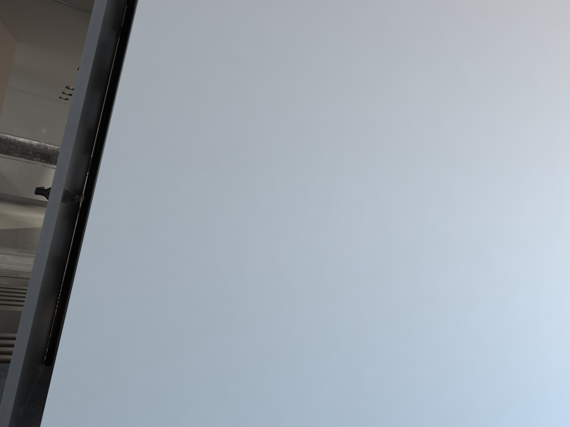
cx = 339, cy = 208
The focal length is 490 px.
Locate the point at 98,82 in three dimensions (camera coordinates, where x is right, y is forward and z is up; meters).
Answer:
(-1.07, 2.19, 0.57)

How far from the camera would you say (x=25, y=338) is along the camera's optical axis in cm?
179

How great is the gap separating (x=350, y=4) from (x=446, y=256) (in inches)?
37.1

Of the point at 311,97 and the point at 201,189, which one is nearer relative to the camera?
the point at 201,189

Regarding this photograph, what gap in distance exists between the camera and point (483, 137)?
72.9 inches

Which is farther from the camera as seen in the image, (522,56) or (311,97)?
(522,56)

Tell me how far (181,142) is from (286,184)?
0.34 metres

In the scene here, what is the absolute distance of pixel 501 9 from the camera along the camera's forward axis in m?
1.85

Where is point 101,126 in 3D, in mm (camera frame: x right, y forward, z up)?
(-1300, 2677, 450)

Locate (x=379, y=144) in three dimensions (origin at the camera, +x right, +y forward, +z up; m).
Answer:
(0.14, 1.67, 0.22)

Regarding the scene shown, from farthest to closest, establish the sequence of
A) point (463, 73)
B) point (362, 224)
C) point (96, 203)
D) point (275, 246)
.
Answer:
point (463, 73)
point (362, 224)
point (275, 246)
point (96, 203)

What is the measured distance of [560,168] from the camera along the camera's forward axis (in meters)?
2.02

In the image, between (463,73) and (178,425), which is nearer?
(178,425)

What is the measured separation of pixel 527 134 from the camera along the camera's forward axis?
194 cm

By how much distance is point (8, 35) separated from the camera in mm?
5895

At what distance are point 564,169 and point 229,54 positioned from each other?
142cm

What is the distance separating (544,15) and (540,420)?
65.3 inches

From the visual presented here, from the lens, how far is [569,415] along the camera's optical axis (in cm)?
213

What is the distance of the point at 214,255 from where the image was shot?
1466 millimetres

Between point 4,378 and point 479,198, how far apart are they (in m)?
2.39

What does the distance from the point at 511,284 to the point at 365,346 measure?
2.20 feet

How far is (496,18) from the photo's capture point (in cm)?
184

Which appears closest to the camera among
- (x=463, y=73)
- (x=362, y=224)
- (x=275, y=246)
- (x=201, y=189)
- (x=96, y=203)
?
(x=96, y=203)
